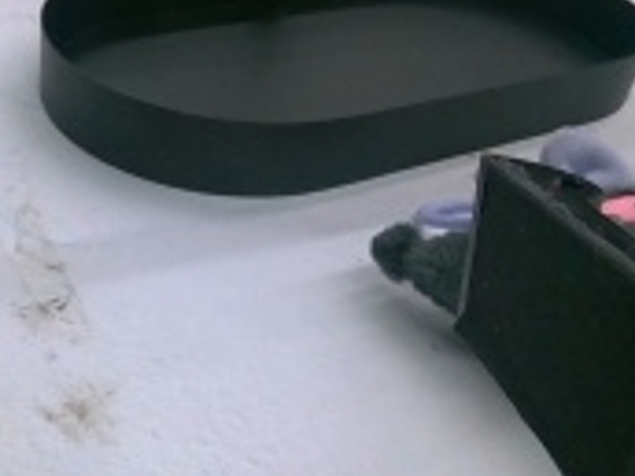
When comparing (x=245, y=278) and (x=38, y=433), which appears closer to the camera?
(x=38, y=433)

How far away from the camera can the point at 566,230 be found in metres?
0.094

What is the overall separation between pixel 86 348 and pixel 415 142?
152 millimetres

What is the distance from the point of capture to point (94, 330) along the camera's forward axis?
0.216m

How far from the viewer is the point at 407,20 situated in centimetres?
44.1

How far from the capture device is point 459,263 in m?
0.232

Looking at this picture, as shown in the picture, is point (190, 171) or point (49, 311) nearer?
point (49, 311)

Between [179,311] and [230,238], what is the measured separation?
4.0 cm

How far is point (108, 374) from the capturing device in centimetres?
20.6

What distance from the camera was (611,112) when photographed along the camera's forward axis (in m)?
0.385

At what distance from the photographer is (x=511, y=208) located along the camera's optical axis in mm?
104

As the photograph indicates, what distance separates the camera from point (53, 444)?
0.606 feet

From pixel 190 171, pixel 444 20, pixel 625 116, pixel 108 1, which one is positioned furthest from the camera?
pixel 444 20

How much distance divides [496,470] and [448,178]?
13.2 centimetres

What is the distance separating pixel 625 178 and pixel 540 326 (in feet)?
0.518

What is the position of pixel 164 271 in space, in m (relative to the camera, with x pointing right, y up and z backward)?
(-0.047, -0.010, -0.242)

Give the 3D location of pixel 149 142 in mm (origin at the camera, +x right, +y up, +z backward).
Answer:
(-57, 33, -268)

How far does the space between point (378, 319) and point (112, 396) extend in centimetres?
8.4

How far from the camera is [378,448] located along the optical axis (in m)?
0.208

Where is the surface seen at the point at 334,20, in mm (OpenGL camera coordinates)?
(7, 113, -422)

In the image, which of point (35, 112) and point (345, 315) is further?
point (35, 112)

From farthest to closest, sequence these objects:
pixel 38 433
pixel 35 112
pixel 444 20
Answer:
pixel 444 20
pixel 35 112
pixel 38 433

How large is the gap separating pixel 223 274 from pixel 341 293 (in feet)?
0.119
